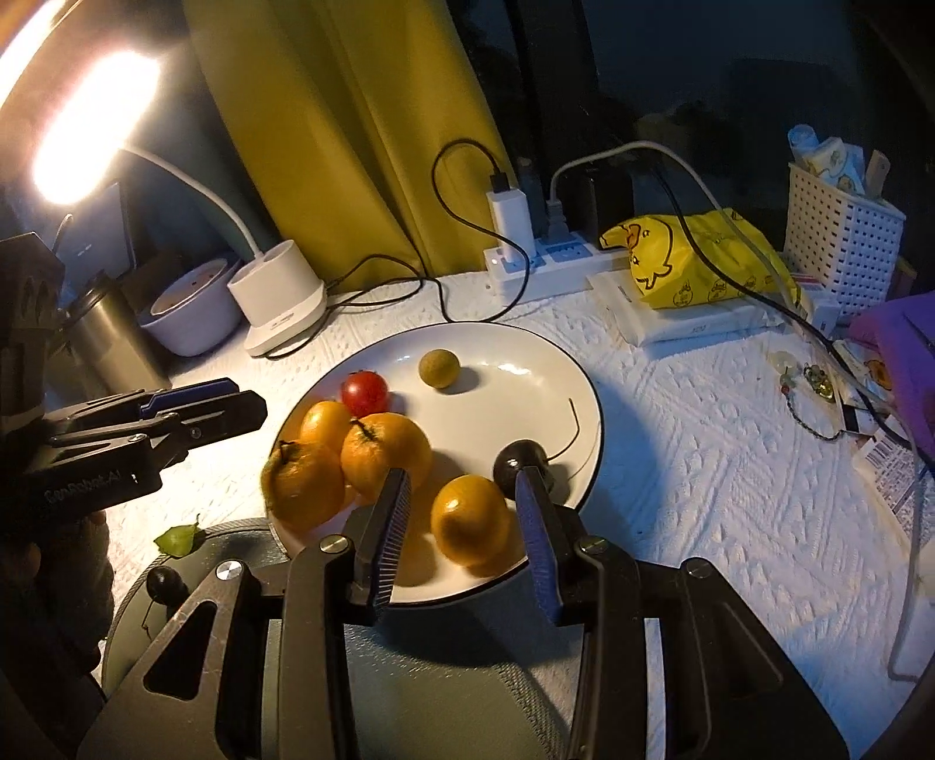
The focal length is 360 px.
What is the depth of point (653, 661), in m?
0.093
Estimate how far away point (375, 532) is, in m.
0.083
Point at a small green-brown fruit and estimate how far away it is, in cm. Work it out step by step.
Pixel: (439, 369)
Endpoints: (420, 359), (458, 378)
Span in the image = sqrt((458 - 420)^2 + (378 - 359)^2) = 42 px
True span: about 2.5 cm
Distance from the camera = focal length * true span / span in the image = 360 * 2.5 / 42 = 21.4 cm
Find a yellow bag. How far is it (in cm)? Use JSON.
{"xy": [696, 263], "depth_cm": 17.9}
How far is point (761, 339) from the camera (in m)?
0.190
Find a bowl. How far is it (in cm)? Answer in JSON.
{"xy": [193, 316], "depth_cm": 30.5}
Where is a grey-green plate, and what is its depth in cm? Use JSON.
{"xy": [409, 673], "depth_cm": 11.0}
